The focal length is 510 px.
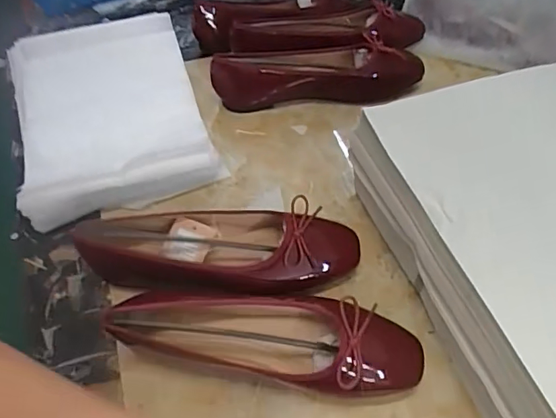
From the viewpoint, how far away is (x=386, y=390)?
1.362 feet

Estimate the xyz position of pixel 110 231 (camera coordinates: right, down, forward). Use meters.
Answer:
(-0.155, 0.021, 0.475)

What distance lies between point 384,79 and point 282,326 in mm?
343

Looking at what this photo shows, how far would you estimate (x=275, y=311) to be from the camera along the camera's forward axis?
451 millimetres

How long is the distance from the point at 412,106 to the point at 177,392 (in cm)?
34.4

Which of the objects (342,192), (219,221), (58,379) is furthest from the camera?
(342,192)

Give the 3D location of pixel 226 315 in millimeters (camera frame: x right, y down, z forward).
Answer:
(-46, 94, 453)

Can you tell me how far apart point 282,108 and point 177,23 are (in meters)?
0.258

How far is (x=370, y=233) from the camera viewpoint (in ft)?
1.742

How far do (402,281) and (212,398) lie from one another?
211 mm

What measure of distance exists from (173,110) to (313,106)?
175 millimetres

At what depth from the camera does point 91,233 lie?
47.1 cm

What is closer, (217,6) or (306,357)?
(306,357)

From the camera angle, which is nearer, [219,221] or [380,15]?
[219,221]

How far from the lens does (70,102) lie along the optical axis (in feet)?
2.041

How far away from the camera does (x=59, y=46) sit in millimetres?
679

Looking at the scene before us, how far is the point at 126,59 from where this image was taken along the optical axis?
640mm

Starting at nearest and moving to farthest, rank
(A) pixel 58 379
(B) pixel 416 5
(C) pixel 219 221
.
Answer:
(A) pixel 58 379 < (C) pixel 219 221 < (B) pixel 416 5

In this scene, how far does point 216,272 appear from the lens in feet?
1.541

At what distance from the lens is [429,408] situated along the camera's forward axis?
16.61 inches

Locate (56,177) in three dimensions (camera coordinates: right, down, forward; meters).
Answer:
(-0.226, -0.032, 0.526)
